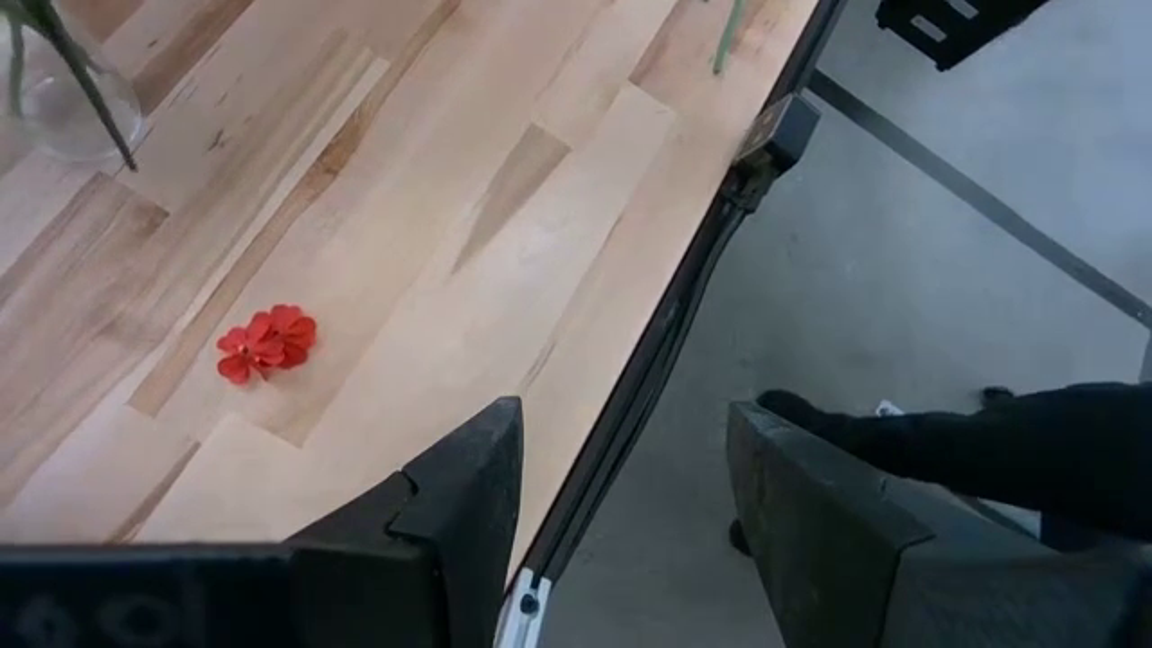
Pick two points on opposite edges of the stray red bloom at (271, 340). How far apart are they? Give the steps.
Actual size ≈ 5.3 cm
Endpoints: (220, 360), (316, 324)
Size in the image = sqrt((316 - 220)^2 + (360 - 324)^2) = 103 px
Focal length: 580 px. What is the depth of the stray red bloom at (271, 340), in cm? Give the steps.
Distance = focal length * actual size / size in the image = 580 * 5.3 / 103 = 29.8 cm
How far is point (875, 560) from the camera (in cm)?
6.2
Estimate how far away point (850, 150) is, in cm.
148.9
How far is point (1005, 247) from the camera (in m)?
1.565
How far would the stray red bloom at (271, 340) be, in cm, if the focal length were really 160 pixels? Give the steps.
Distance = focal length * actual size / size in the image = 160 * 5.3 / 103 = 8.2 cm
